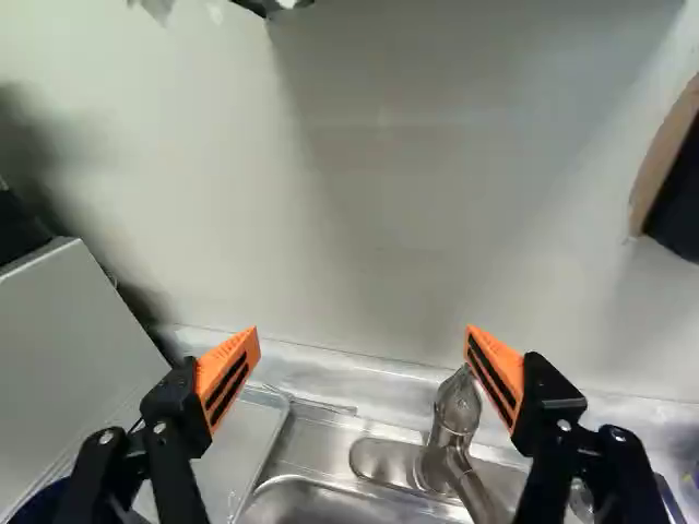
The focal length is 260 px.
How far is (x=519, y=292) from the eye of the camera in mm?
307

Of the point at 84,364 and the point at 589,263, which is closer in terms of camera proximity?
the point at 589,263

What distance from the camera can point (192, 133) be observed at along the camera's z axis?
11.43 inches

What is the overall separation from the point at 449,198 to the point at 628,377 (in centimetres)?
35.4

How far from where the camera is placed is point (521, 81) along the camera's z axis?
0.203 m

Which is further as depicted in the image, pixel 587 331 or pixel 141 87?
pixel 587 331

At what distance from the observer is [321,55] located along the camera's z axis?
0.224 meters

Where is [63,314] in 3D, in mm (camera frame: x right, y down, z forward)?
(-369, 53, 317)

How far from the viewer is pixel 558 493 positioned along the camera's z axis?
81mm

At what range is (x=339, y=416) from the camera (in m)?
0.448

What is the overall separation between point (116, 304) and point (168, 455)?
401 mm

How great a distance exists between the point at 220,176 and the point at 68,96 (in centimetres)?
20.8

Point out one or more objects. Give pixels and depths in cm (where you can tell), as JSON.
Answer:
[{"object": "tray", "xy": [238, 441], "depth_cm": 42.1}, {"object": "cup", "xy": [42, 502]}]

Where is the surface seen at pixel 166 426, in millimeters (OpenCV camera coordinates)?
(-76, 61, 102)

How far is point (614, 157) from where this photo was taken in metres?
0.216

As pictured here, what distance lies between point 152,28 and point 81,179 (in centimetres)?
25.5

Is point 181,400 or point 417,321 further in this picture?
point 417,321

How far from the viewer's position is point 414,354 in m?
0.406
